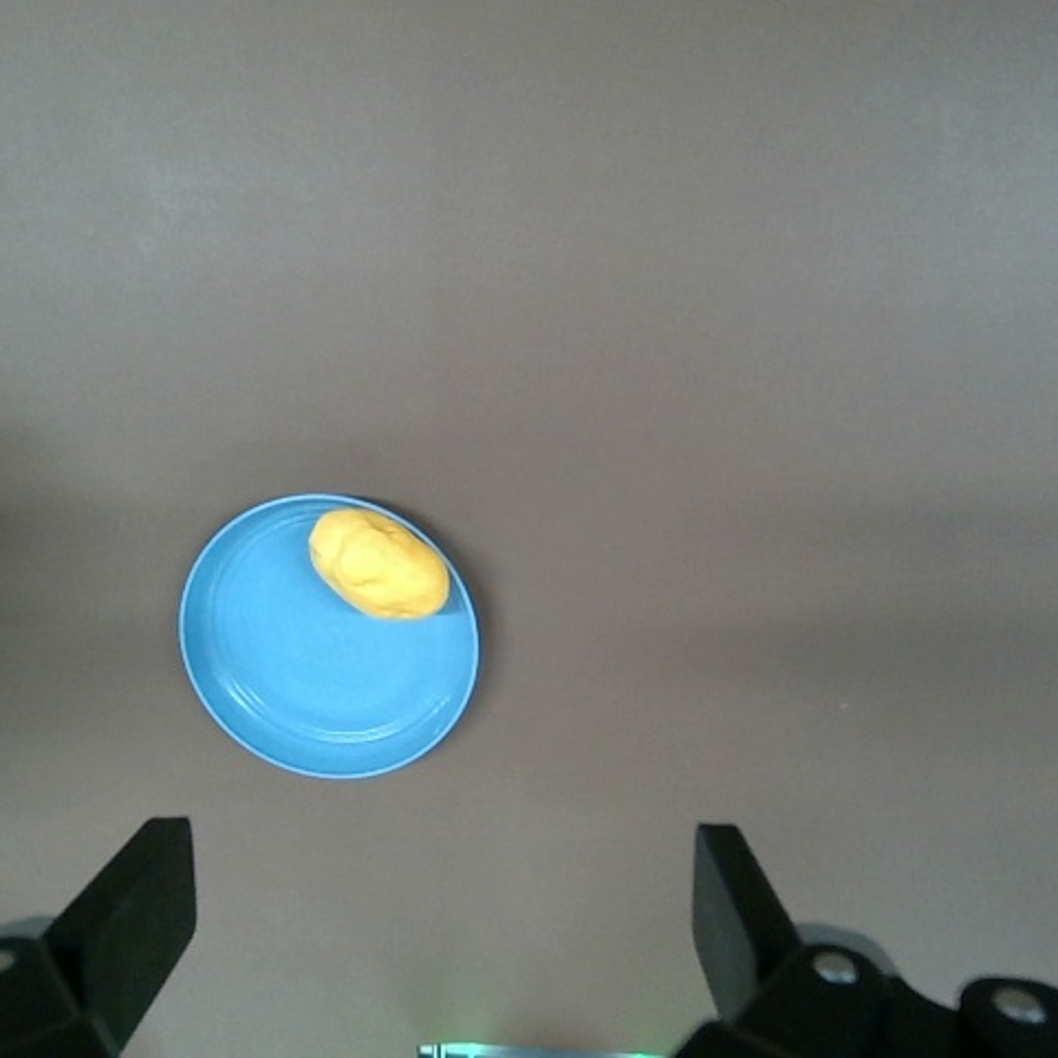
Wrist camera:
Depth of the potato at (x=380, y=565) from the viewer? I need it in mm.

Maybe 504mm.

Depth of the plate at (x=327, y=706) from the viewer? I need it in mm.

Maybe 584mm.

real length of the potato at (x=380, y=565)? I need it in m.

0.091m end to end.

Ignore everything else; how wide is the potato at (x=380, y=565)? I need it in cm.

About 5.6cm, judging by the image.

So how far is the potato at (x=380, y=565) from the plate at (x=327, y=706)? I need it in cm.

That's roughly 13.7cm.

